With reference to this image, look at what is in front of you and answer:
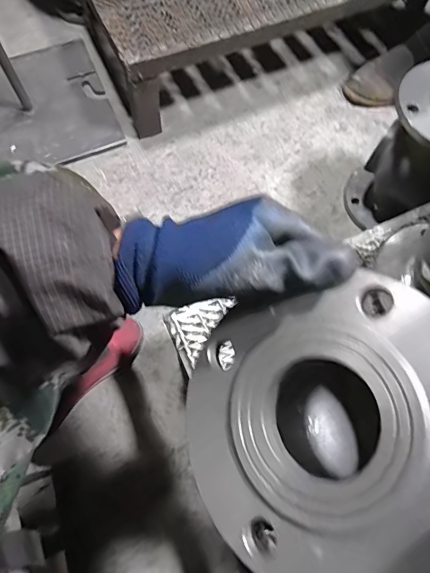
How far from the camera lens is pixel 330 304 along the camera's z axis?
25.1 cm

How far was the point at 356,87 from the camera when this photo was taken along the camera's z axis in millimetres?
876

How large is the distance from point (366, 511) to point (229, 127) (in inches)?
31.78

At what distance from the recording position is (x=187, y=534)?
0.644 meters

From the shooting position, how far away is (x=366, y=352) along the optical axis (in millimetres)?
237

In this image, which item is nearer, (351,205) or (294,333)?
(294,333)

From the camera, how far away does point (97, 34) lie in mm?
935

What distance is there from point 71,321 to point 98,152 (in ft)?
2.376

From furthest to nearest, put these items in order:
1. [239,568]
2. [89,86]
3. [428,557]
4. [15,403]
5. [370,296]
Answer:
[89,86], [239,568], [15,403], [370,296], [428,557]

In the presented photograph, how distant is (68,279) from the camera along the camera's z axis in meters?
0.214

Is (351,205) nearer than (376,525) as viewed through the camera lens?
No

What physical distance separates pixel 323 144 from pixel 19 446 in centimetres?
78.0

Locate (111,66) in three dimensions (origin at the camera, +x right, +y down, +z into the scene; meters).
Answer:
(-0.238, -0.506, 0.910)

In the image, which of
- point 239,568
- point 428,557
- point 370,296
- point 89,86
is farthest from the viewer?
point 89,86

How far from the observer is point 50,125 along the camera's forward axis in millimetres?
882

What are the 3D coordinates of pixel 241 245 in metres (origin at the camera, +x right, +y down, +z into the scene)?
(0.015, -0.023, 0.232)

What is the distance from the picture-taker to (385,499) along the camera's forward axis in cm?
21.6

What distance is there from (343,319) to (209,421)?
10.6cm

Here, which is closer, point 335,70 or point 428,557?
point 428,557

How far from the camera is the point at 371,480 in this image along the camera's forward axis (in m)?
0.218

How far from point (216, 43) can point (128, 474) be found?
2.436 feet

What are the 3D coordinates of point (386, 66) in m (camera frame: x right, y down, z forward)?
(0.374, -0.482, 0.871)

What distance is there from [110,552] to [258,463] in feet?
1.680
